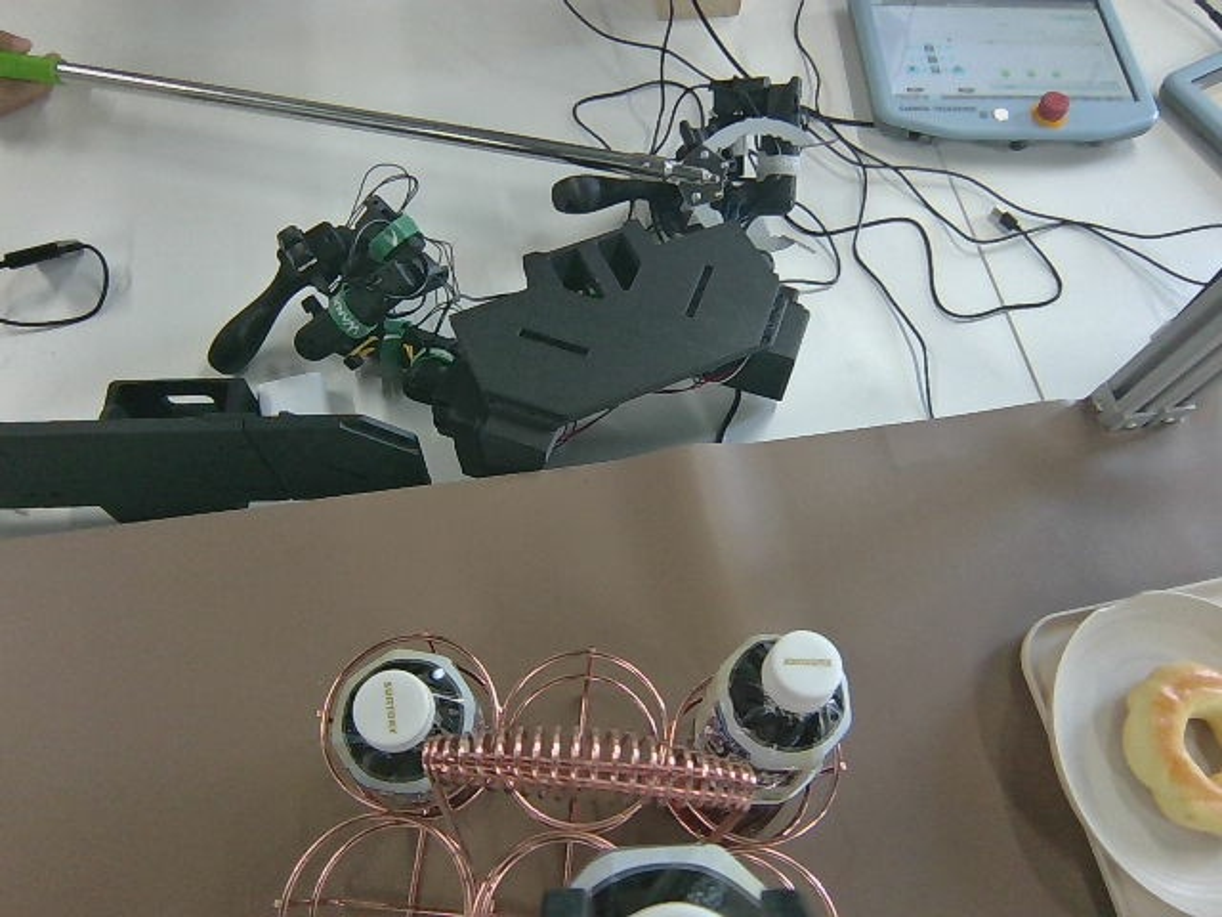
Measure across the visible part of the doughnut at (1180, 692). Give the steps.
Physical size ≈ 9.3 cm
Opposite edges: (1172, 665), (1172, 820)
Size in pixels = 820 - 665 = 155 px
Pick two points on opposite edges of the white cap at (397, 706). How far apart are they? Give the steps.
Physical size ≈ 3.0 cm
Opposite edges: (365, 739), (421, 683)
Size in pixels = √((421 - 365)² + (739 - 683)²) = 79 px
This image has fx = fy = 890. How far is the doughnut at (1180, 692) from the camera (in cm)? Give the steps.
Depth = focal length × physical size / size in pixels = 890 × 9.3 / 155 = 53.4 cm
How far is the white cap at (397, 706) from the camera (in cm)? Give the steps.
Depth = focal length × physical size / size in pixels = 890 × 3.0 / 79 = 33.8 cm
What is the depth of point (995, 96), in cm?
91.6
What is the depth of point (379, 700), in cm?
35.2
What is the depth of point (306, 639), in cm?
57.0
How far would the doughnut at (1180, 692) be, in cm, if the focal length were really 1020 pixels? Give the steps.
Depth = focal length × physical size / size in pixels = 1020 × 9.3 / 155 = 61.2 cm
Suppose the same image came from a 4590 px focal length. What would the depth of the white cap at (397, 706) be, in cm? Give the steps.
Depth = focal length × physical size / size in pixels = 4590 × 3.0 / 79 = 174.3 cm
